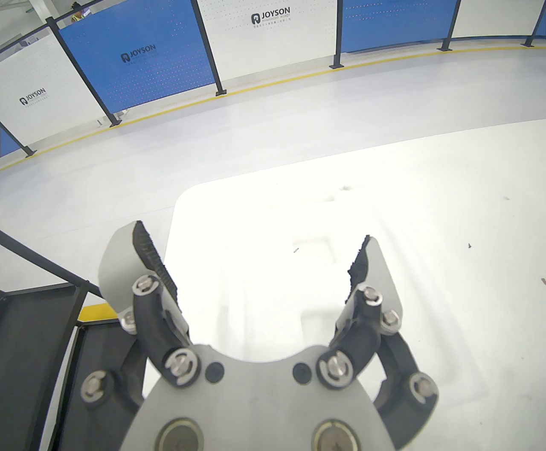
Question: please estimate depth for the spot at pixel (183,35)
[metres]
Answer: Maybe 1.90 metres.

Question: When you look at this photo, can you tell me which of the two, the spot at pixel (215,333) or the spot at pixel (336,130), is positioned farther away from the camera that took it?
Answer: The spot at pixel (336,130), it's more distant.

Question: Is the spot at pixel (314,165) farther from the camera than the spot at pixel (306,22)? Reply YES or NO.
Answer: NO

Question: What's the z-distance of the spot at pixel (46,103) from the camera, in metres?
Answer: Depth: 2.07 metres.

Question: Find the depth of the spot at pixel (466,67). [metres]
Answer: Roughly 1.87 metres from the viewpoint.

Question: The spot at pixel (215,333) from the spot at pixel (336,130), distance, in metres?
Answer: Somewhere around 1.70 metres.

